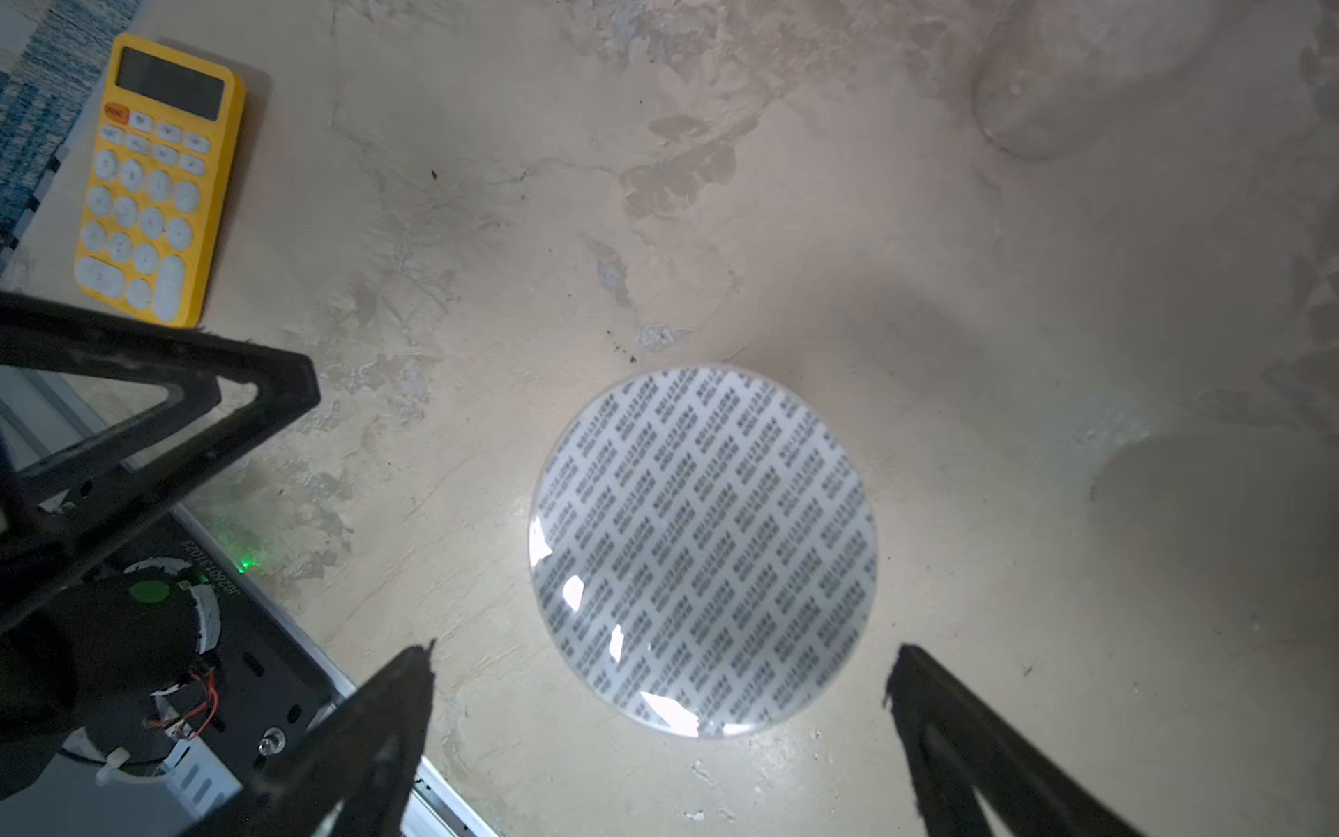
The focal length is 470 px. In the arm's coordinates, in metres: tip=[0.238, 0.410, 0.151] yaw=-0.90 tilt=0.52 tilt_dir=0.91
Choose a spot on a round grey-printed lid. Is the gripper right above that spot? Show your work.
Round grey-printed lid: at (702, 550)
Going straight down, the gripper lands at: (675, 641)
Offset right in the image ≈ 0.006 m
Offset up in the image ≈ 0.021 m
Image right, in the arm's axes = (cos(yaw), sin(yaw)) = (cos(-0.90), sin(-0.90)) = (0.622, -0.783)
Image up, in the arm's axes = (-sin(yaw), cos(yaw)) = (0.783, 0.622)
Move = offset right × image right + offset up × image up = 0.006 × (0.622, -0.783) + 0.021 × (0.783, 0.622) = (0.020, 0.008) m
Goal = tip + move = (0.238, 0.410) + (0.020, 0.008) = (0.258, 0.418) m
Length of the move = √(0.020² + 0.008²) = 0.022 m
Lined up (within 0.02 m)? 0.022 ≥ 0.02, so no
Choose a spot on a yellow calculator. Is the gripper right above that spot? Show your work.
Yellow calculator: at (155, 181)
Going straight down, the gripper lands at: (675, 641)
Offset right in the image ≈ -0.307 m
Offset up in the image ≈ 0.178 m
Image right, in the arm's axes = (cos(yaw), sin(yaw)) = (cos(-0.90), sin(-0.90)) = (0.622, -0.783)
Image up, in the arm's axes = (-sin(yaw), cos(yaw)) = (0.783, 0.622)
Move = offset right × image right + offset up × image up = -0.307 × (0.622, -0.783) + 0.178 × (0.783, 0.622) = (-0.052, 0.351) m
Goal = tip + move = (0.238, 0.410) + (-0.052, 0.351) = (0.186, 0.761) m
Length of the move = √((-0.052)² + 0.351²) = 0.355 m
Lined up (within 0.02 m)? 0.355 ≥ 0.02, so no
